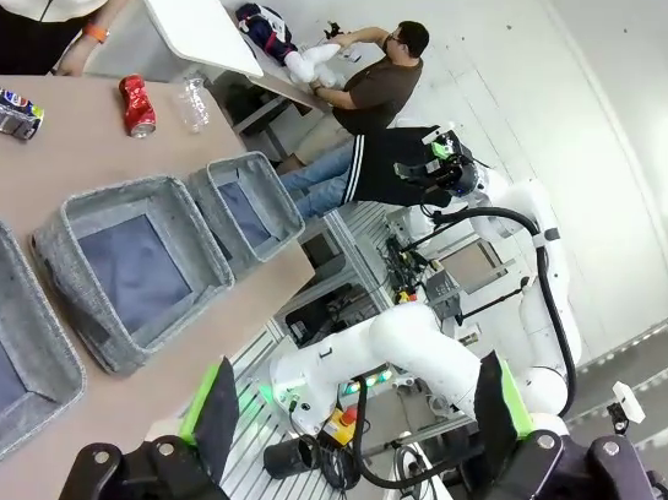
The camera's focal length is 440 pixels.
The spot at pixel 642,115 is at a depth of 232cm.
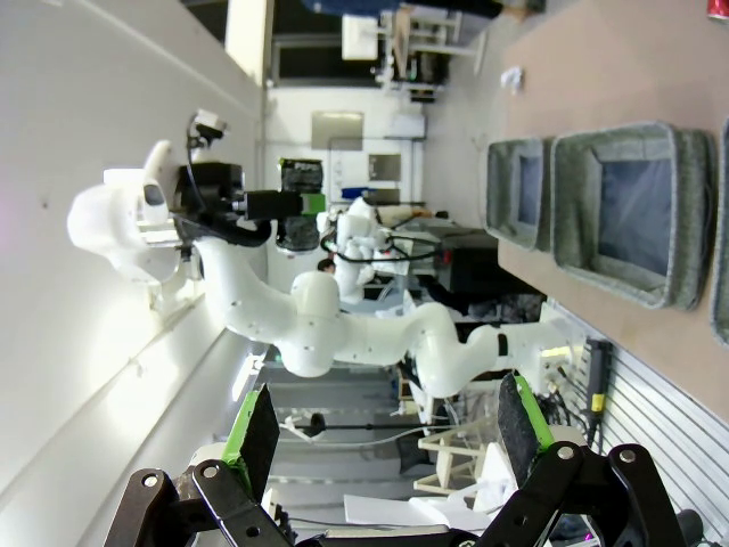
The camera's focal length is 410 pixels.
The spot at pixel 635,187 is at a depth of 52cm.
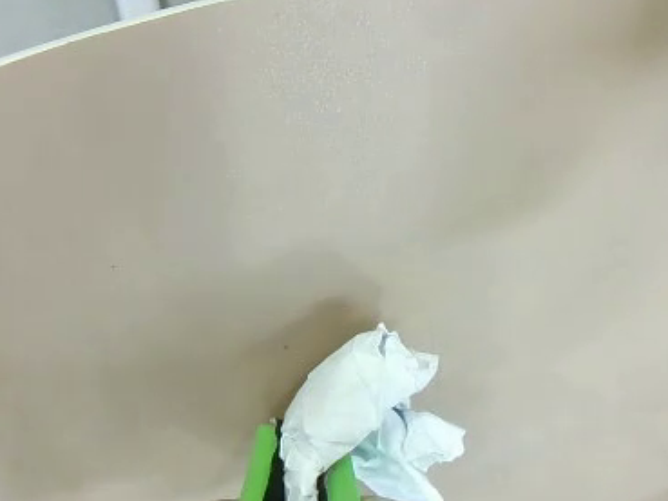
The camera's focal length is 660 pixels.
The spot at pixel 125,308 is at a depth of 14cm.
